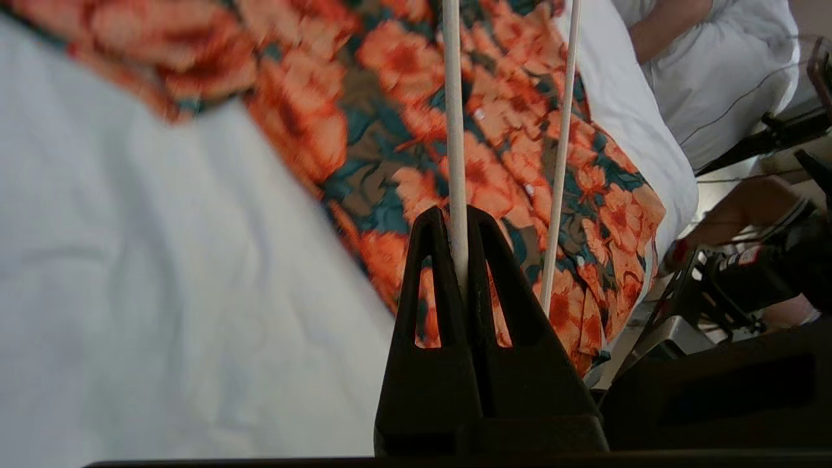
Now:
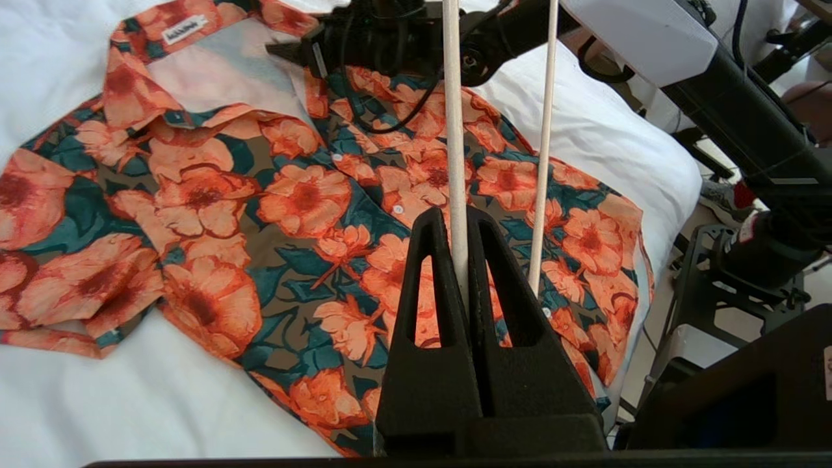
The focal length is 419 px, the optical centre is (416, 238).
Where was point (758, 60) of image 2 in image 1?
[750, 133]
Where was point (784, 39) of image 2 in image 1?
[775, 124]
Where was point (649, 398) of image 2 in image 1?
[632, 368]
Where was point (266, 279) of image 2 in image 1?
[352, 119]
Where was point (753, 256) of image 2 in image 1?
[745, 278]
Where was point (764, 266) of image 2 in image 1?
[752, 289]
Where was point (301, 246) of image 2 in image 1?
[389, 104]
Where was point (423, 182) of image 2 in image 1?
[505, 99]
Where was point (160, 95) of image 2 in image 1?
out of view
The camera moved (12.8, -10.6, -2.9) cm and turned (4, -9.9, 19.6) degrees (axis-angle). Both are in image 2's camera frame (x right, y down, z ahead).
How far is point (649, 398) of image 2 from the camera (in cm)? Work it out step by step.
Match in image 1: (632, 368)
Lens distortion: small
With the camera's turn undone = (632, 368) rotated by (-4, 9.9, -19.6) degrees = (781, 313)
Disparity in x = 781 − 649 = 132 px
Pixels from centre = 781 − 416 = 365 px
Depth = (focal length × move right − pixels from centre × move ahead) ÷ disparity = (419 × 12.8 − 365 × (-2.9)) ÷ 132 = (5363.2 − (-1058.5)) ÷ 132 = 6421.7 ÷ 132 = 48.6 cm
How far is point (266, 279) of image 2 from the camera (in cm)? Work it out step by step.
Match in image 1: (352, 119)
Lens distortion: small
With the camera's turn undone = (352, 119) rotated by (-4, 9.9, -19.6) degrees = (394, 167)
Disparity in x = 394 − 266 = 128 px
Pixels from centre = 394 − 416 = -22 px
Depth = (focal length × move right − pixels from centre × move ahead) ÷ disparity = (419 × 12.8 − (-22) × (-2.9)) ÷ 128 = (5363.2 − 63.8) ÷ 128 = 5299.4 ÷ 128 = 41.4 cm
